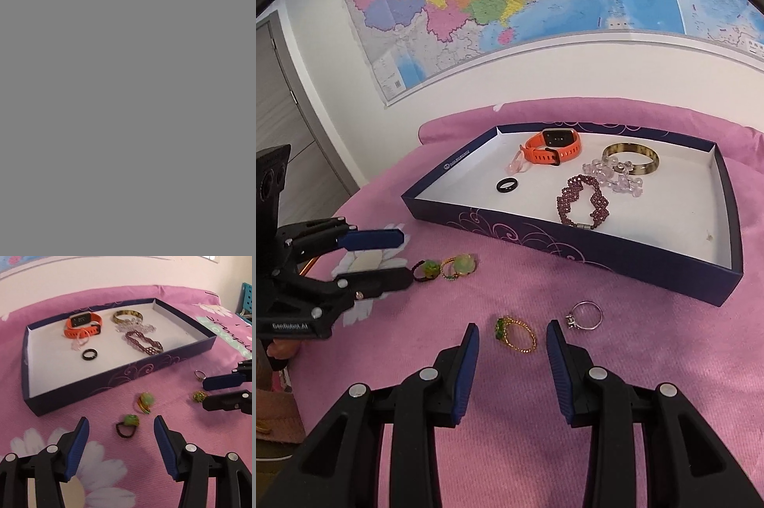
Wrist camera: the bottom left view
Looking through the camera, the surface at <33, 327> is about 23.1 cm away.
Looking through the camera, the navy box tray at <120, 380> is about 17.0 cm away.
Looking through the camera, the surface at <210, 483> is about 10.2 cm away.
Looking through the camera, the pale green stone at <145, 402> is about 15.5 cm away.
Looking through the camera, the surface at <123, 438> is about 13.6 cm away.
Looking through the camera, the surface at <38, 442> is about 12.3 cm away.
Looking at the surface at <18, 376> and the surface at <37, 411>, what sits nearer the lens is the surface at <37, 411>.
